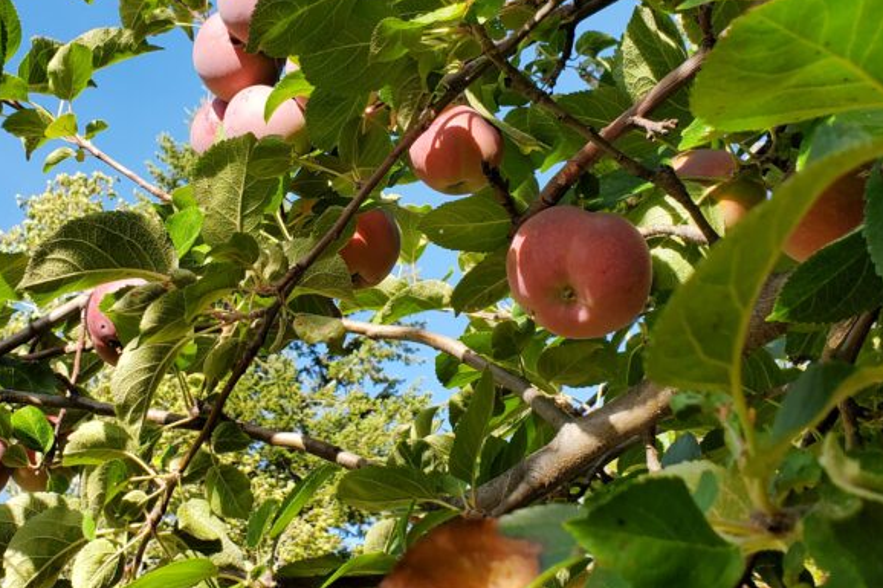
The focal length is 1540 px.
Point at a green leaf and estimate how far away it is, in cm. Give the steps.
Pixel: (737, 283)
Edges: (662, 382), (871, 141)
Span in pixels = sqrt((871 - 662)**2 + (382 - 141)**2) = 319 px
Physical span ~ 8.1 cm
Depth = focal length * physical span / span in pixels = 1540 * 8.1 / 319 = 39.1 cm
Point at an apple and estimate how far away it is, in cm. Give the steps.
Pixel: (579, 271)
Edges: (507, 251), (651, 292)
Span in pixels = sqrt((651 - 507)**2 + (292 - 251)**2) = 150 px
Physical span ~ 7.1 cm
Depth = focal length * physical span / span in pixels = 1540 * 7.1 / 150 = 72.9 cm
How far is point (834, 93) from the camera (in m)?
0.420
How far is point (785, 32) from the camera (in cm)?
40.8
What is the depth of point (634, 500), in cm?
39.2
